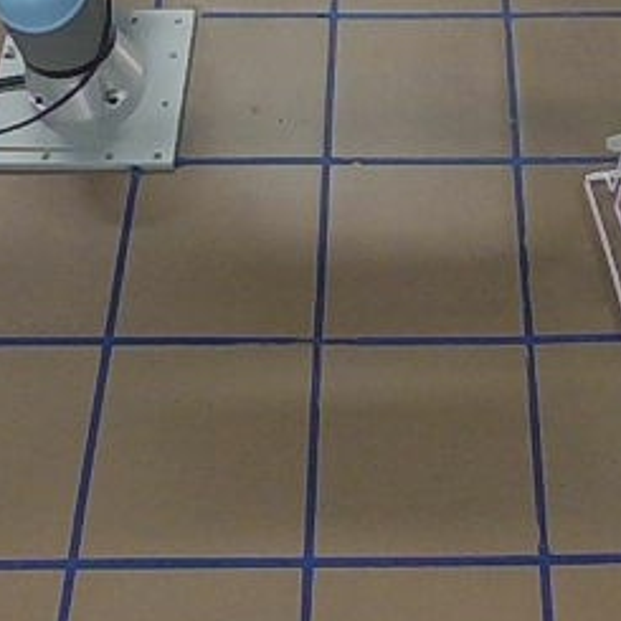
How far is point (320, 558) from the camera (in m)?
0.95
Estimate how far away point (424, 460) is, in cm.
99.8
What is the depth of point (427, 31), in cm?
128.6
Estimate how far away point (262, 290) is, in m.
1.09
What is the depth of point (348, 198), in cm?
115.3
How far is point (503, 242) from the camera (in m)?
1.12
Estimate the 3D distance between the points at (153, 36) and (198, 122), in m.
0.15
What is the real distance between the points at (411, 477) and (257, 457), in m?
0.17
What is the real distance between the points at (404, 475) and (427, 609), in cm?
13.4
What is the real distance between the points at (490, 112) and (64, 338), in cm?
58.8
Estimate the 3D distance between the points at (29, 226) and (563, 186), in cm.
66.0
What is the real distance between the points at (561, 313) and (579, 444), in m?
0.15
